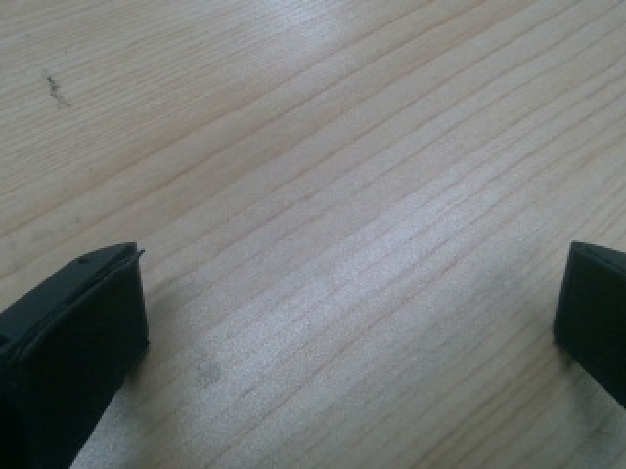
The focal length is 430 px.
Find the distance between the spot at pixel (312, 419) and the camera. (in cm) About 8.9 cm.
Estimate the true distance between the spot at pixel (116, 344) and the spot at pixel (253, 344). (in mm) Around 32 mm.
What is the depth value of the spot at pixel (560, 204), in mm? Its depth is about 113 mm.
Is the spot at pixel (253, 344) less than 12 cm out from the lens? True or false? true
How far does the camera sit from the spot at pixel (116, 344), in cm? It's roughly 7.3 cm from the lens.
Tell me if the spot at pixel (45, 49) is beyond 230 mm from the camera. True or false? false
